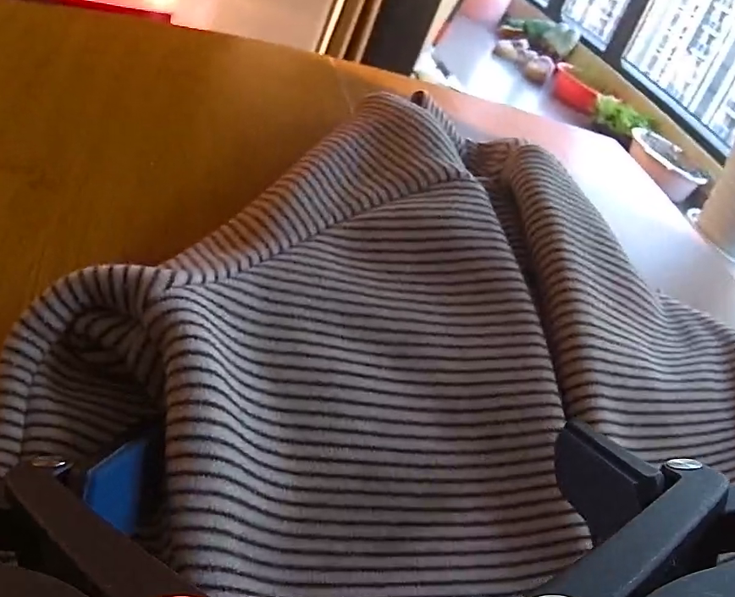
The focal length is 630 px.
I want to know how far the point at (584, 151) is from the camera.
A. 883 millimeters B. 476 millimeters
B
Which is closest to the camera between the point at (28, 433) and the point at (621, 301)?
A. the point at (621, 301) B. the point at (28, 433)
B
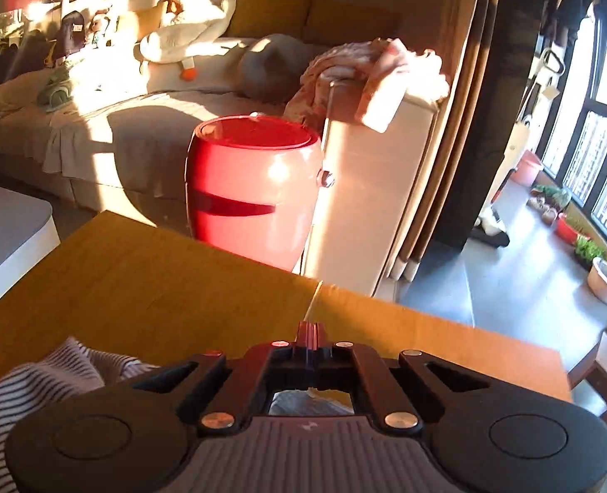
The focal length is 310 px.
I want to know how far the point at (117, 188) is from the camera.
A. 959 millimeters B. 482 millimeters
A
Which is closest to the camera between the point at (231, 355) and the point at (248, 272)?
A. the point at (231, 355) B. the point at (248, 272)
A
